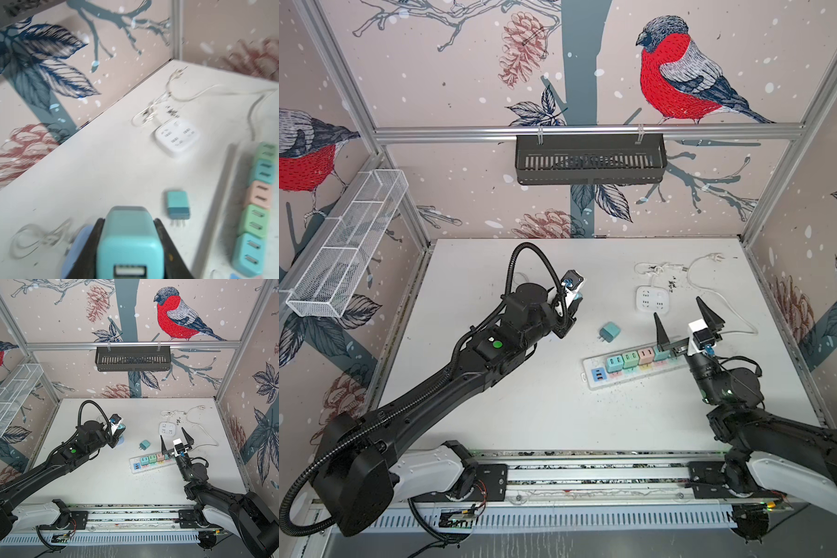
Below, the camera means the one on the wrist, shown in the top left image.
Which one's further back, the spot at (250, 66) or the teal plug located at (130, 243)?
The spot at (250, 66), it's more distant.

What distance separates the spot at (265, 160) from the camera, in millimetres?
Roughly 294 millimetres.

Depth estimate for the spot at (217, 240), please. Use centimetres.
It's 27 centimetres away.

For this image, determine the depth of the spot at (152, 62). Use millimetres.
The depth is 713 millimetres.

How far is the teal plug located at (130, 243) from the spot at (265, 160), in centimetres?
My estimate is 32 centimetres.

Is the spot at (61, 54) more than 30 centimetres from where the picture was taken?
yes

